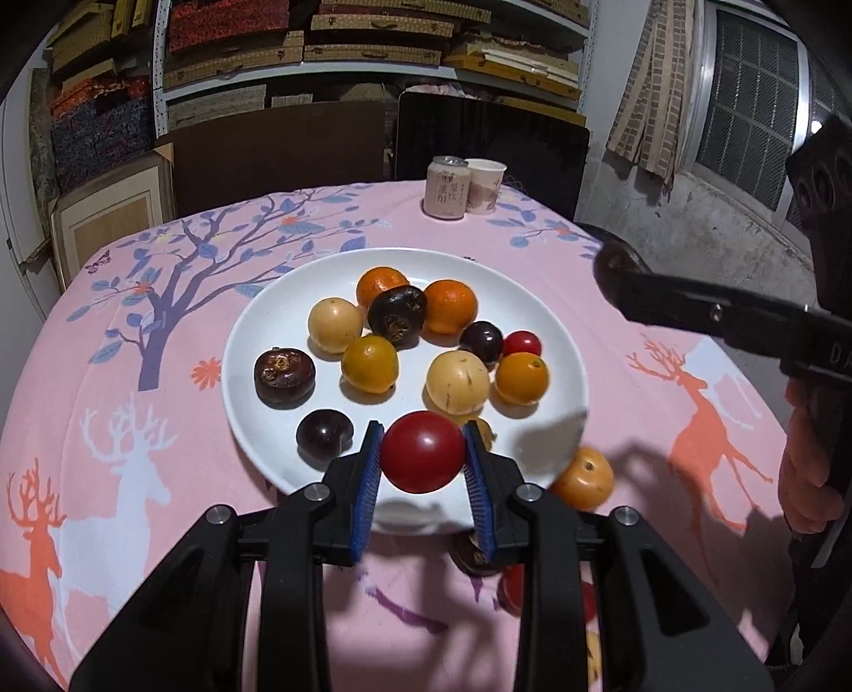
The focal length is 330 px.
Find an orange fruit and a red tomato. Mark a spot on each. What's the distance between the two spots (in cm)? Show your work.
Orange fruit: at (451, 301), depth: about 24.4 cm
Red tomato: at (421, 455), depth: about 10.3 cm
Gap across the image: about 7.5 cm
Depth gap = 24.4 - 10.3 = 14.1 cm
Total distance = sqrt(gap across the image^2 + depth gap^2) = sqrt(7.5^2 + 14.1^2) = 16.0 cm
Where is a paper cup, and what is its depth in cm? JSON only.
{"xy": [486, 174], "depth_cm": 44.2}
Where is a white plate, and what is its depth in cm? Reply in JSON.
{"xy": [542, 438], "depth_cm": 19.9}
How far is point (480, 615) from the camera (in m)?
0.130
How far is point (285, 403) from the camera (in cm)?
20.1
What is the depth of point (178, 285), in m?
0.291
